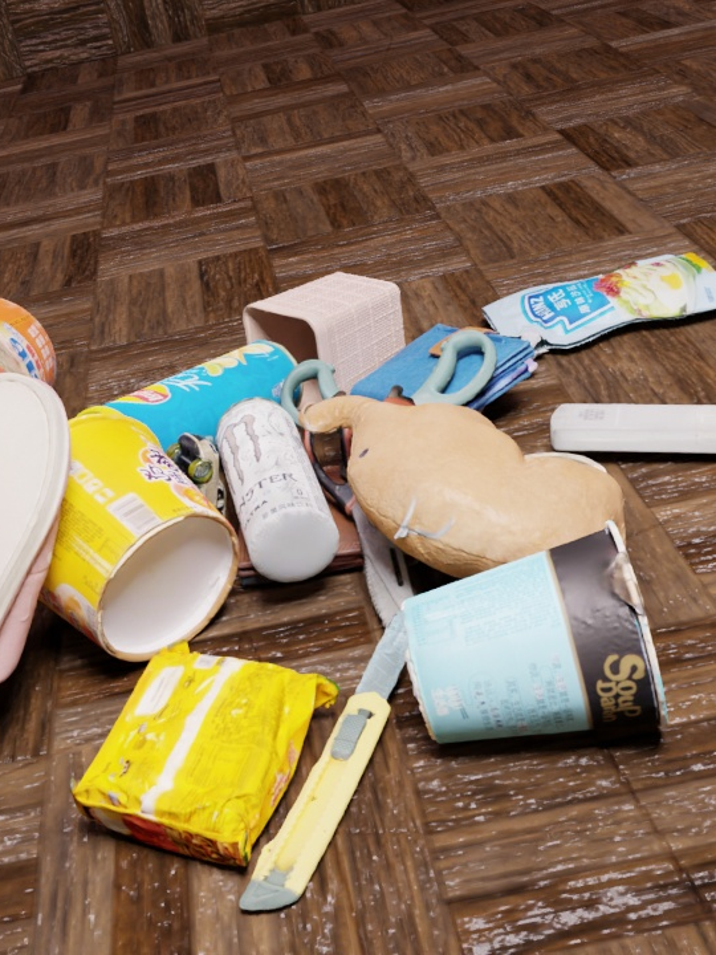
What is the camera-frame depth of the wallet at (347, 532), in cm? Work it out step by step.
Edge pixels: (238, 566), (413, 562)
Real span parallel to the image plane: about 12.1 cm
Apparent span = sqrt((413 - 238)^2 + (566 - 562)^2) = 175 px
Focal length: about 1220 px
Distance from the camera = focal length * real span / apparent span = 1220 * 12.1 / 175 = 84.4 cm
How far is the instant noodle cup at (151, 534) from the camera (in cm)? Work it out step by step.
Edge pixels: (129, 416), (129, 661)
Real span parallel to the image plane: about 15.6 cm
Apparent span = 661 - 416 = 245 px
Distance from the camera = focal length * real span / apparent span = 1220 * 15.6 / 245 = 77.7 cm
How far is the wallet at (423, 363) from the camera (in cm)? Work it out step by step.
Edge pixels: (350, 393), (533, 349)
Real span parallel to the image plane: about 14.9 cm
Apparent span = sqrt((533 - 350)^2 + (393 - 349)^2) = 188 px
Distance from the camera = focal length * real span / apparent span = 1220 * 14.9 / 188 = 96.7 cm
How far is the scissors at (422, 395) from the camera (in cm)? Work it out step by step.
Edge pixels: (313, 454), (491, 339)
Real span parallel to the image plane: about 15.9 cm
Apparent span = sqrt((491 - 313)^2 + (454 - 339)^2) = 212 px
Distance from the camera = focal length * real span / apparent span = 1220 * 15.9 / 212 = 91.5 cm
